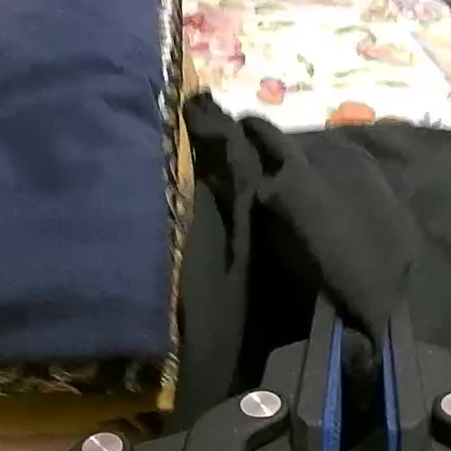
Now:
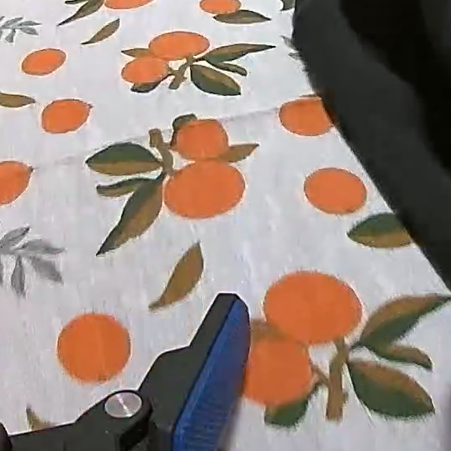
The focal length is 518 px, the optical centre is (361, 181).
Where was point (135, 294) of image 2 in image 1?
out of view
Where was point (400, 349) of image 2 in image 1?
out of view
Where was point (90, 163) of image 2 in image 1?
hidden
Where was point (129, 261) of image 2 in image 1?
out of view
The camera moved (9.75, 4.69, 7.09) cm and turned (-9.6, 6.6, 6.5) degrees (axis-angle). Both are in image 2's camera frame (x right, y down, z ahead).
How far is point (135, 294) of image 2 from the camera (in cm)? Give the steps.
Same point in image 1: out of view, so can't triangulate
Depth ≈ 14.2 cm
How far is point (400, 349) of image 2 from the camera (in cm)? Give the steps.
Same point in image 1: out of view, so can't triangulate
Depth ≈ 15.0 cm
